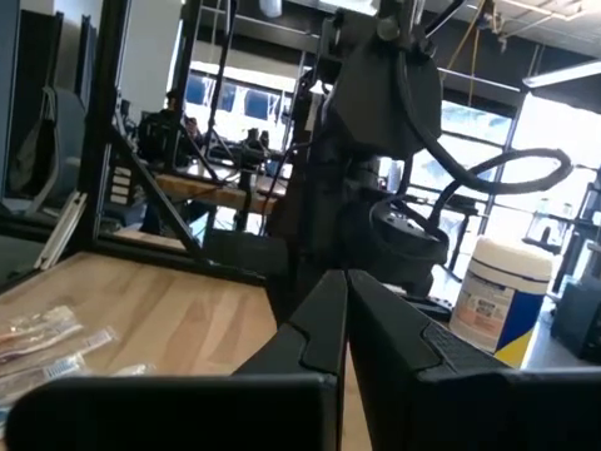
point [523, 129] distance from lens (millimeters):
4386
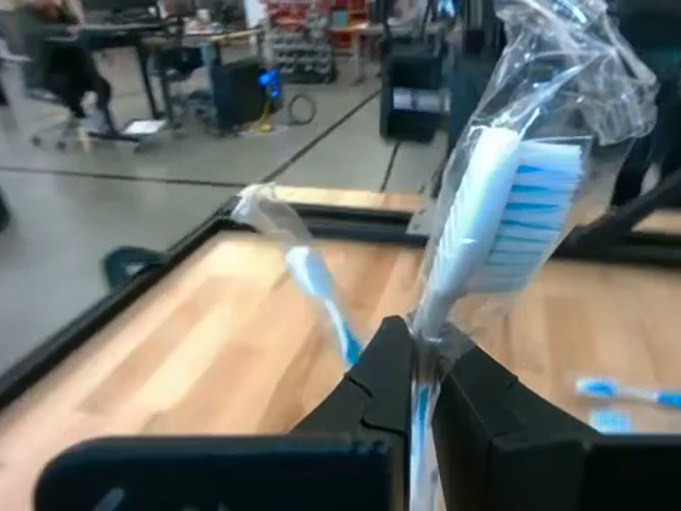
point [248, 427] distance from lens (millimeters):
382
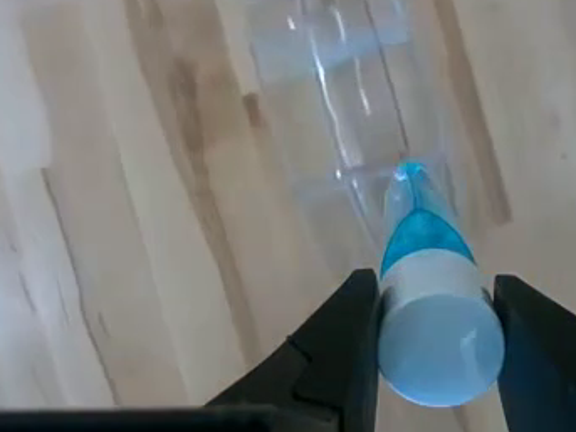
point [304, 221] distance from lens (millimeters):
337
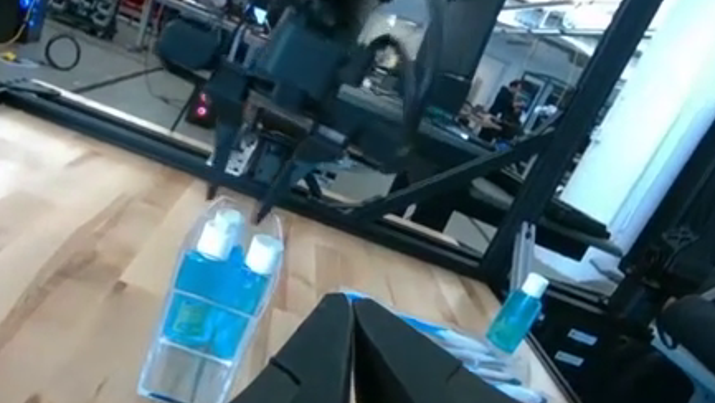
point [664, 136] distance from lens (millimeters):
3682
